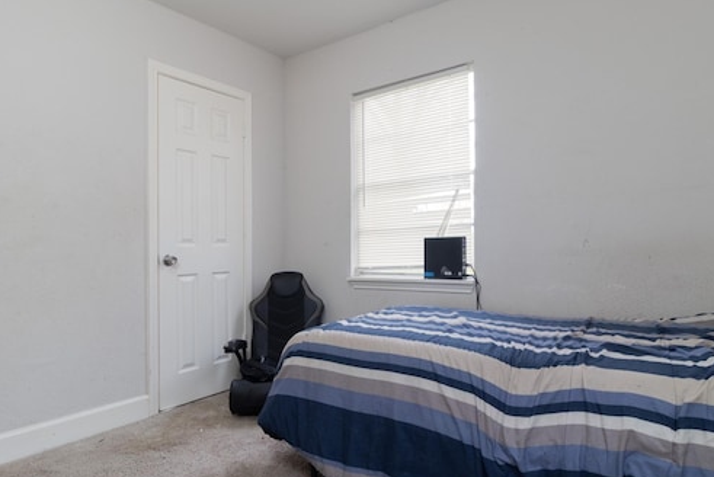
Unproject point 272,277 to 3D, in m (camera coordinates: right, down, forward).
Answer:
(-0.64, 0.30, 3.17)

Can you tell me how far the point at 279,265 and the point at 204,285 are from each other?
2.30 feet

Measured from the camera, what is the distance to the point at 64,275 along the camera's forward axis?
234cm

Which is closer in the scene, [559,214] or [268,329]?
[559,214]

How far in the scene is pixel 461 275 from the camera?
2.47 m

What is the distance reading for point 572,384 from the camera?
1.14m

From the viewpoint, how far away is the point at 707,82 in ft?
5.84

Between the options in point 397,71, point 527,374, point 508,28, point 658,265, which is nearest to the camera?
point 527,374

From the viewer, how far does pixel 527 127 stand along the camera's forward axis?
7.55 ft

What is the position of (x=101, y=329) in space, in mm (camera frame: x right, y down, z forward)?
(-1478, 535, 2469)

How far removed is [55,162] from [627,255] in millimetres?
3091

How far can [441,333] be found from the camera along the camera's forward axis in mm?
1631

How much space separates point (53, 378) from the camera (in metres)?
2.28

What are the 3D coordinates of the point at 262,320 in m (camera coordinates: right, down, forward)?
(-0.68, 0.61, 3.02)

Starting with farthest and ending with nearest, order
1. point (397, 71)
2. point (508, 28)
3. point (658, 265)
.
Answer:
point (397, 71) > point (508, 28) > point (658, 265)

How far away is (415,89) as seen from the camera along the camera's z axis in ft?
9.31

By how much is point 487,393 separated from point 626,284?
123 centimetres

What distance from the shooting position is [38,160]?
2279 millimetres

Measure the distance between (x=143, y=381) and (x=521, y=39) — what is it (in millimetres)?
3130

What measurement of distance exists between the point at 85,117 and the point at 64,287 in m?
0.97

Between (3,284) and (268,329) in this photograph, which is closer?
(3,284)

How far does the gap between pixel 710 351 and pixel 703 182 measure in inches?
38.5
